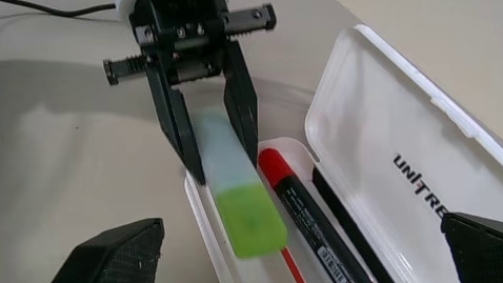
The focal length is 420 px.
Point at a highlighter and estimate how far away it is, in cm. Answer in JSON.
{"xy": [237, 188], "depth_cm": 20.7}
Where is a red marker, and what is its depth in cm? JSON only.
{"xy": [316, 228], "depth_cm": 24.5}
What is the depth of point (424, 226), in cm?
22.9
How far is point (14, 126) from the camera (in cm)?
30.3
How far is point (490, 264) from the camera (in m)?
0.080
